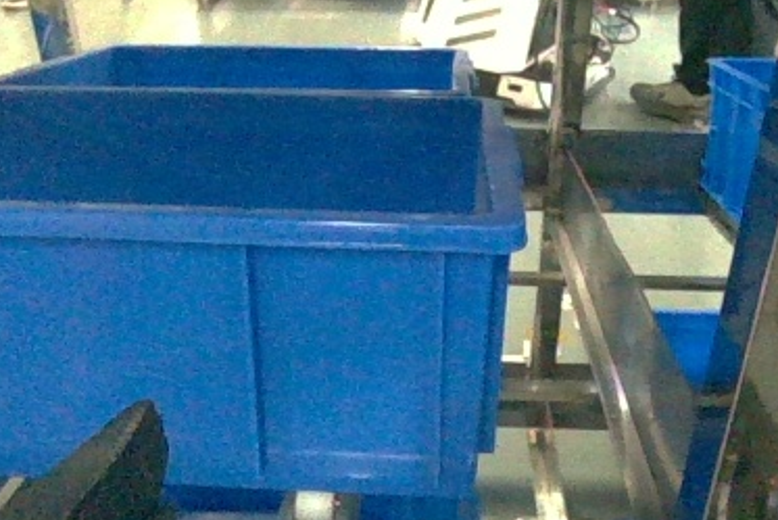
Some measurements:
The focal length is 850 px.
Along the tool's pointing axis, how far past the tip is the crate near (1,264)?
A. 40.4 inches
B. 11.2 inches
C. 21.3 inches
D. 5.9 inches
B
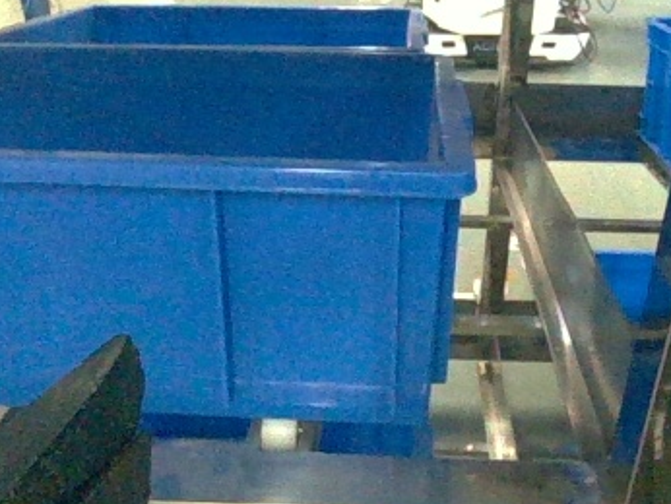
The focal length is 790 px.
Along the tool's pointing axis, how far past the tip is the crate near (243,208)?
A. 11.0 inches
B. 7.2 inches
A
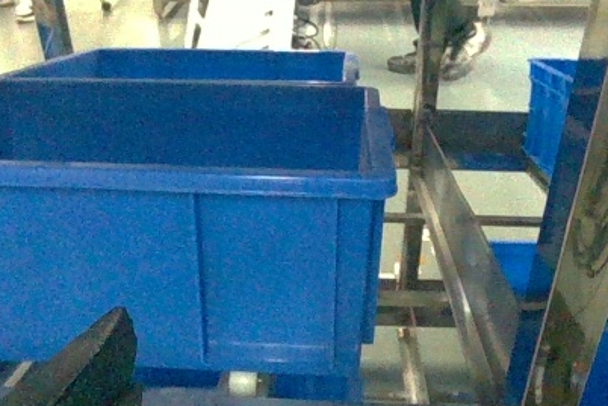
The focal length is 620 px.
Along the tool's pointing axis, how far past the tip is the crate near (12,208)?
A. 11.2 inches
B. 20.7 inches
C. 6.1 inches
A
